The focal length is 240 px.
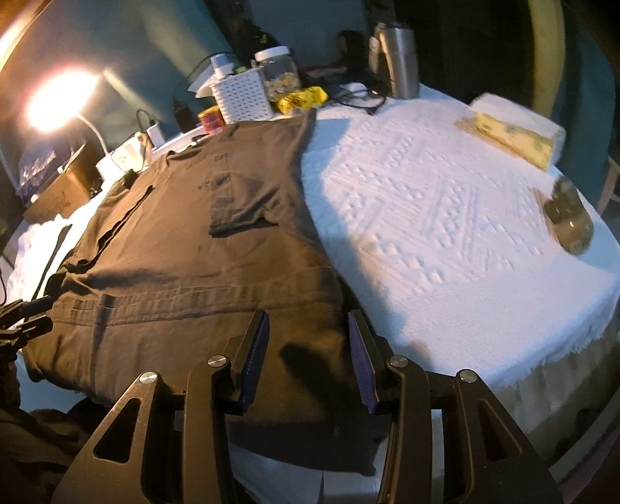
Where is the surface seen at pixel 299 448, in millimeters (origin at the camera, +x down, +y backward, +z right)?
(93, -86, -3)

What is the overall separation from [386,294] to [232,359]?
0.10m

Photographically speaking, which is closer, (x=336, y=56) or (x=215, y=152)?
(x=215, y=152)

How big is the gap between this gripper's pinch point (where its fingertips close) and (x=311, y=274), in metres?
0.03

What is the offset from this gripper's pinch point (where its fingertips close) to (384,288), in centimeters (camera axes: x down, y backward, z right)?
(-1.5, -1.1, 4.7)

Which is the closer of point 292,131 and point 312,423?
point 312,423

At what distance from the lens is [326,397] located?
10.2cm

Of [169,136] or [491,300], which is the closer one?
[491,300]

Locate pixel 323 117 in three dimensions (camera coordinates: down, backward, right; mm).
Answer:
(-232, -361, 29)

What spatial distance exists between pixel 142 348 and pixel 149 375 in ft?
0.36

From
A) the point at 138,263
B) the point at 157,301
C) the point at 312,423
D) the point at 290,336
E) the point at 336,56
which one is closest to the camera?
the point at 312,423

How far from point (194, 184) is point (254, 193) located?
12.7 cm

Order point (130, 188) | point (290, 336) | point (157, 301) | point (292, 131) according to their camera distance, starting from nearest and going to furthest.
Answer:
point (290, 336), point (157, 301), point (292, 131), point (130, 188)

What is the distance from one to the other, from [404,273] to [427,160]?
14.8cm

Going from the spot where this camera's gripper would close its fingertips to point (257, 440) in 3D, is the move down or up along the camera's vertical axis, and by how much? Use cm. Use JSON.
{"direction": "down", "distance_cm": 5.8}

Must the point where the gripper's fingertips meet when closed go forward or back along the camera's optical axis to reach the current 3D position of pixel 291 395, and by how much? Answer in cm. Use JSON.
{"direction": "back", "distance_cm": 2.3}

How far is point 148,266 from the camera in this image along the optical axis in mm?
200

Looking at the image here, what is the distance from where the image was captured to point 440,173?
0.20 meters

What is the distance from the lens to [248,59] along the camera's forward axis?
0.40 m

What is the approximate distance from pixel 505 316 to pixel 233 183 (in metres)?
0.28

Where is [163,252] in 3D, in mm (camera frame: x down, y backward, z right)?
(-2, -210, -143)

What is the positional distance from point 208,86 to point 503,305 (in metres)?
0.60

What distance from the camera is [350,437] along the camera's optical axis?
3.41 inches

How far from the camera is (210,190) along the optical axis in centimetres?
26.6

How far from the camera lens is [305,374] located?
0.367ft

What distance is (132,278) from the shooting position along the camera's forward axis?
7.61 inches

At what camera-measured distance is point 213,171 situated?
29.6cm
